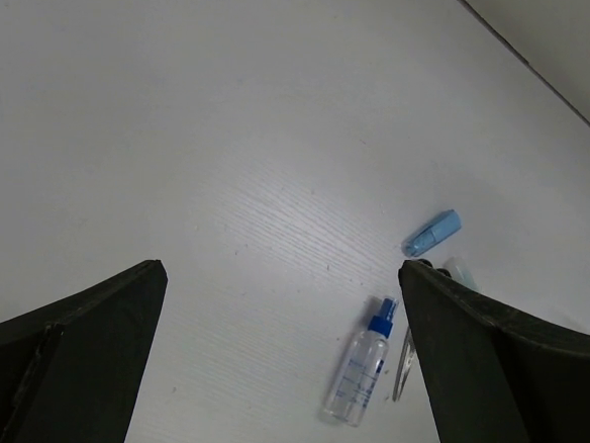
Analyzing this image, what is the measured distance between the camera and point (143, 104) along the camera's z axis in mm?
351

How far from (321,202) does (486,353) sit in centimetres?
33.1

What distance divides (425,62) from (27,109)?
17.12 inches

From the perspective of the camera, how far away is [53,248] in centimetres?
30.9

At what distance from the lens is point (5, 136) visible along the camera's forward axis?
30.5 centimetres

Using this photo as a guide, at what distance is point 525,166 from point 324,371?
407 mm

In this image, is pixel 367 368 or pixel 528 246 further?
pixel 528 246

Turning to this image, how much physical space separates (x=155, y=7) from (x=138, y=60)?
5.6cm

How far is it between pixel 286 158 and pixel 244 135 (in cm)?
4.7

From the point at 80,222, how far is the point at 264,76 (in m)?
0.221

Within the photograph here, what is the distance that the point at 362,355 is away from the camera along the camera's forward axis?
38.9 cm

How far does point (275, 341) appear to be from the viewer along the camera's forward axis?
37.3cm

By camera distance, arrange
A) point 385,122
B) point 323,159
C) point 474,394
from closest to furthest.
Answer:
point 474,394, point 323,159, point 385,122

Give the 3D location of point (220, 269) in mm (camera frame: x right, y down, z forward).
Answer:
(-68, 44, 360)

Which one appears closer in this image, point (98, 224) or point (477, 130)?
point (98, 224)

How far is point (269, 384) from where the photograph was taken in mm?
365

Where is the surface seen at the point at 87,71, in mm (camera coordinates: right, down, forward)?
(-176, -127, 335)

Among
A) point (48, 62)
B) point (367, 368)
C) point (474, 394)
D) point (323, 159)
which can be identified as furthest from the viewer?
point (323, 159)

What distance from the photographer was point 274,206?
0.389 meters

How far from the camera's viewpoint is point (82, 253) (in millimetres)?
317

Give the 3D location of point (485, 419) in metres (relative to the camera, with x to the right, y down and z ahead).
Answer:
(0.041, 0.043, 0.084)

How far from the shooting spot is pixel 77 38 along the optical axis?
335mm

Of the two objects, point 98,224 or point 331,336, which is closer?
point 98,224
